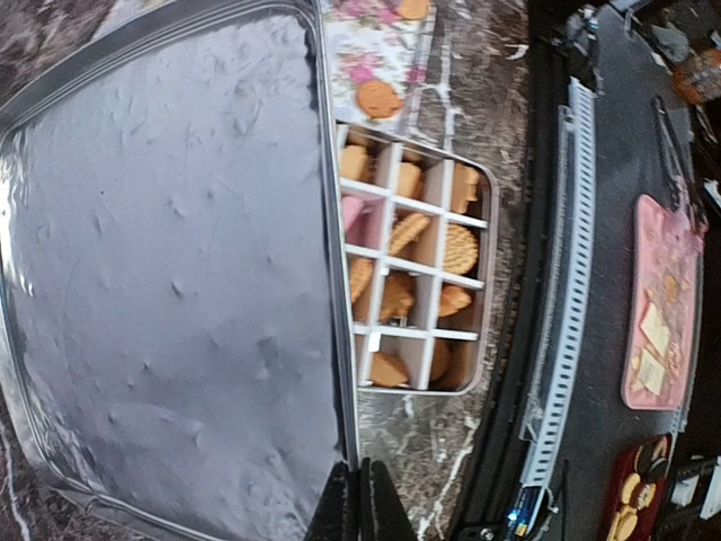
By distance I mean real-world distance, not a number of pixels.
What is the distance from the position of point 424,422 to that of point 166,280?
0.844 feet

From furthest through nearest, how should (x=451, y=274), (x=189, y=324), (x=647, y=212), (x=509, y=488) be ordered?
(x=647, y=212)
(x=509, y=488)
(x=451, y=274)
(x=189, y=324)

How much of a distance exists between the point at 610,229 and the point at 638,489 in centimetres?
38.4

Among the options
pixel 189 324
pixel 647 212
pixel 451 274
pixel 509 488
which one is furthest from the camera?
pixel 647 212

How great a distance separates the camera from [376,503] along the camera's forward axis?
0.233 feet

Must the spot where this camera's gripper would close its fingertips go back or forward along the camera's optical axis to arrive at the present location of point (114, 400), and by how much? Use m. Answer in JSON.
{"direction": "forward", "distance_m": 0.055}

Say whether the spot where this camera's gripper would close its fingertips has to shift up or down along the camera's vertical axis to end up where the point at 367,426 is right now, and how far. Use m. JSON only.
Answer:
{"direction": "down", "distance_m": 0.073}

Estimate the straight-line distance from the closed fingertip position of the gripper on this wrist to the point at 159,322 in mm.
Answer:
101

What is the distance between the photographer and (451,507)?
0.321m

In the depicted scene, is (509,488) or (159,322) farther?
(509,488)

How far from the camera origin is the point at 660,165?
0.482 metres

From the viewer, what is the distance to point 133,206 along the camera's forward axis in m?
0.148

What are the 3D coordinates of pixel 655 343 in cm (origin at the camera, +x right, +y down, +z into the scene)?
(43.5, 10.1, 42.9)

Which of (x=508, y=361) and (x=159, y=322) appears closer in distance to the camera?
(x=159, y=322)

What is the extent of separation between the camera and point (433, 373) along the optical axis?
0.310 metres

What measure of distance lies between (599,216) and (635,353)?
19.0cm

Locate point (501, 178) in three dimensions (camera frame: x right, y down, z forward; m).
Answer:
(0.156, -0.096, 0.371)

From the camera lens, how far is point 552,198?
1.289ft

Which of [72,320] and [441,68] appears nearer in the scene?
[72,320]

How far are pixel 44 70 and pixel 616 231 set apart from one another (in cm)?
66.7

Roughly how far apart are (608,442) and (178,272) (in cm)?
53.3

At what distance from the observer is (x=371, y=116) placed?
322 millimetres

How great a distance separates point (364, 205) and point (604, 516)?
544 millimetres

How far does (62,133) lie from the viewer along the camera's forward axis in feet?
0.510

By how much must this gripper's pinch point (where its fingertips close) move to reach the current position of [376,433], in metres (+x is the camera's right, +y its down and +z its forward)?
(0.019, 0.080, 0.212)

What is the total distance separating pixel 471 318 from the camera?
294 mm

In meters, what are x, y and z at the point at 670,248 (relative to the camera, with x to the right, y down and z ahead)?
(0.506, -0.038, 0.466)
